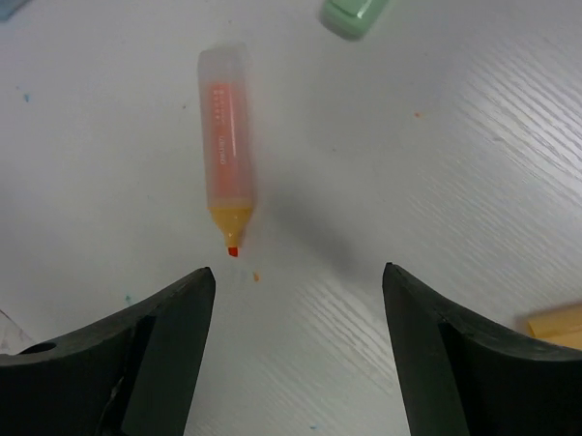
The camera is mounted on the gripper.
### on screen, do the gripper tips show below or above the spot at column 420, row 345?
Above.

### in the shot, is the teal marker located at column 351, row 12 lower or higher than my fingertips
Higher.

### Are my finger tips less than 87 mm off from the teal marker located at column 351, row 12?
Nope.

